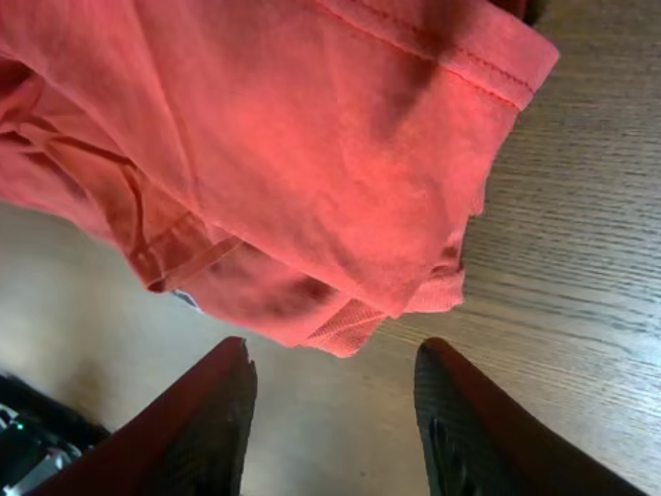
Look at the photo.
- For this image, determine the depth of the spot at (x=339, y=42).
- about 11.9 centimeters
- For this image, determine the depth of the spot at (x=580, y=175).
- about 15.1 centimeters
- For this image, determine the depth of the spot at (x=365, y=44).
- about 11.7 centimeters
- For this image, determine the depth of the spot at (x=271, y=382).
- about 30.5 centimeters
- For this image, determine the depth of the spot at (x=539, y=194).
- about 16.1 centimeters
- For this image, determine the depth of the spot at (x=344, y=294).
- about 17.3 centimeters
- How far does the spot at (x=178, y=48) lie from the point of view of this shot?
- about 13.8 centimeters
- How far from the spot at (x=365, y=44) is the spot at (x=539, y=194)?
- about 8.7 centimeters
